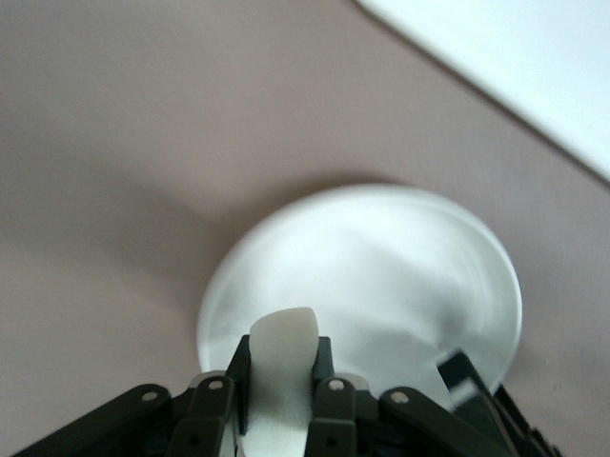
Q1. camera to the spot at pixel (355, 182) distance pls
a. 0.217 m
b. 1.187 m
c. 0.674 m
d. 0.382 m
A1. a

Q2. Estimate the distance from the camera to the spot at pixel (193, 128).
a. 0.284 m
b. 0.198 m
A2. b

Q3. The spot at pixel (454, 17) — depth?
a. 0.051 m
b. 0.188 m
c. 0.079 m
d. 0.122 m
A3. b

